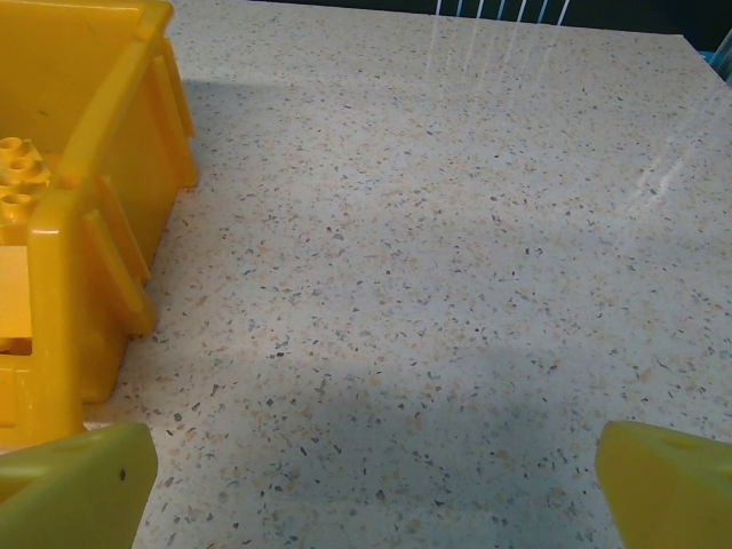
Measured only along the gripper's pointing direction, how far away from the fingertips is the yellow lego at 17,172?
approximately 10.3 centimetres
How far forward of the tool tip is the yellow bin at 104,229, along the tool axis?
approximately 5.7 centimetres
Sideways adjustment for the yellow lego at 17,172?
left 13.7 centimetres
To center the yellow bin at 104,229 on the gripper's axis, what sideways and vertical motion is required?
left 8.0 centimetres, up 2.7 centimetres
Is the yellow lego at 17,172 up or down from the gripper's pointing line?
up
